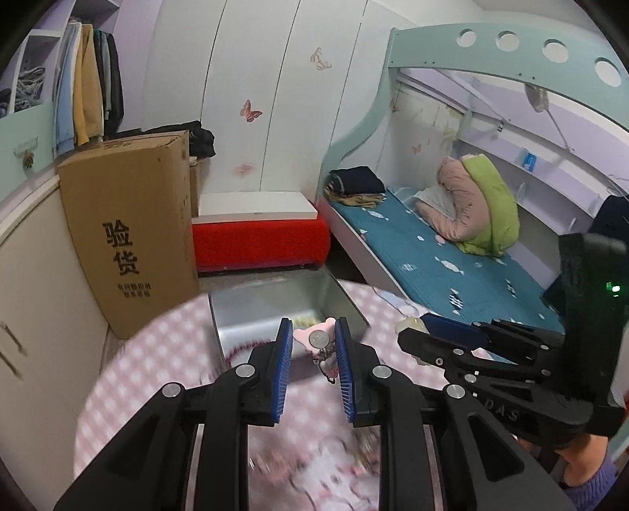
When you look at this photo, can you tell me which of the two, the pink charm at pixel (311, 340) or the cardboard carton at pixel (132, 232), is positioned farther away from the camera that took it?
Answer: the cardboard carton
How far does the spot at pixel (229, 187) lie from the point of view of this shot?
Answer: 141 cm
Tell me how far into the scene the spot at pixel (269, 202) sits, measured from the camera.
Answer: 137 cm
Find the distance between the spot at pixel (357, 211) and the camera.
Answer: 137 cm
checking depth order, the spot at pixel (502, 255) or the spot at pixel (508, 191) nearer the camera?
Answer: the spot at pixel (508, 191)
